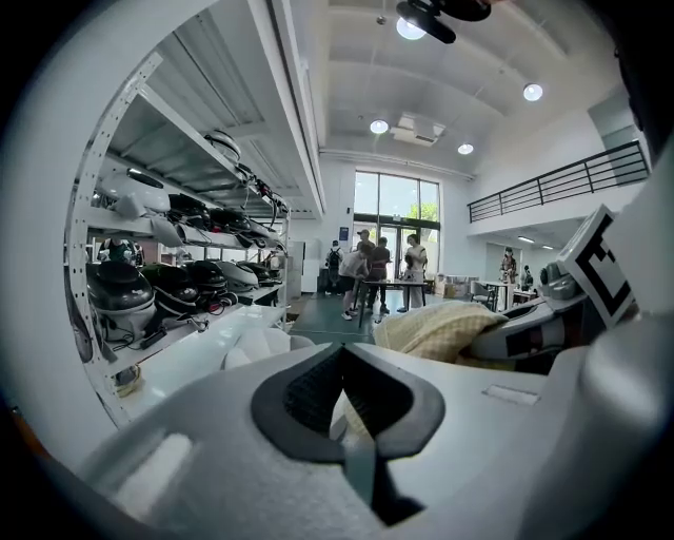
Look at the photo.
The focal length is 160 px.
**Question:** Assess if the point at column 226, row 184 is at a larger distance from the camera than the point at column 363, row 307. Yes or no?
**Answer:** no

**Question:** Give the 3D distance separating the point at column 324, row 308 and the point at column 363, row 307. Round it. Write numbers in words.
**Answer:** four feet

**Question:** Give me the range from the camera to the point at column 324, row 308. Round it. Write numbers in words.
**Answer:** eleven feet

**Question:** Check whether the distance from the camera to the point at column 416, row 199 exceeds 7.7 feet. Yes or no?
**Answer:** yes

